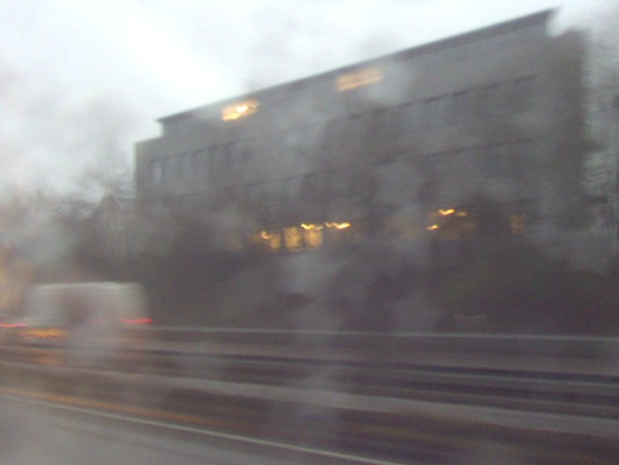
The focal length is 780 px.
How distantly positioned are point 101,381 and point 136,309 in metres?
11.3

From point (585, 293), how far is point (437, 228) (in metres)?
9.53

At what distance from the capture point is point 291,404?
38.2 ft

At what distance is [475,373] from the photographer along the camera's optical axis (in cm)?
892

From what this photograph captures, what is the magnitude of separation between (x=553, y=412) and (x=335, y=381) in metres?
3.06

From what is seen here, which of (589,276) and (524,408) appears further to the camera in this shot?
(589,276)

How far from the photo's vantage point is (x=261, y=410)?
10867mm

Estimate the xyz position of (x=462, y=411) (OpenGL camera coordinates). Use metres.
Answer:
(1.61, -1.82, -8.02)

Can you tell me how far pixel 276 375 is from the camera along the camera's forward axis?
33.8ft

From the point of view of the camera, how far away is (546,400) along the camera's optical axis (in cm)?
741

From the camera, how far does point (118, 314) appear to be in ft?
87.6

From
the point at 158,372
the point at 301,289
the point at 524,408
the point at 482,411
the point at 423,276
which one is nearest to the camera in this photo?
the point at 524,408

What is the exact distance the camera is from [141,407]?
12.0m

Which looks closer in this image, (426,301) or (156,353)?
(156,353)

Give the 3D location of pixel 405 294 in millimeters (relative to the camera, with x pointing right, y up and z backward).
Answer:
(4173, -2621, -33642)

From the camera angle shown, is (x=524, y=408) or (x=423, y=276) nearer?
(x=524, y=408)

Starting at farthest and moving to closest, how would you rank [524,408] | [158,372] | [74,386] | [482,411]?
[74,386] → [158,372] → [482,411] → [524,408]

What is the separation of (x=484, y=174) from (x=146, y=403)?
23736 millimetres

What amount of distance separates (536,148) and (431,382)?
2289 cm

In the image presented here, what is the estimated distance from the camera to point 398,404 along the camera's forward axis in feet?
31.4

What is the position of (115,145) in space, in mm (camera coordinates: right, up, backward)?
(-12589, 5433, -52913)

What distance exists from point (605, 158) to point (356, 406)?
19849 millimetres

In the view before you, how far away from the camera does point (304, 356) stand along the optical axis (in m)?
10.9
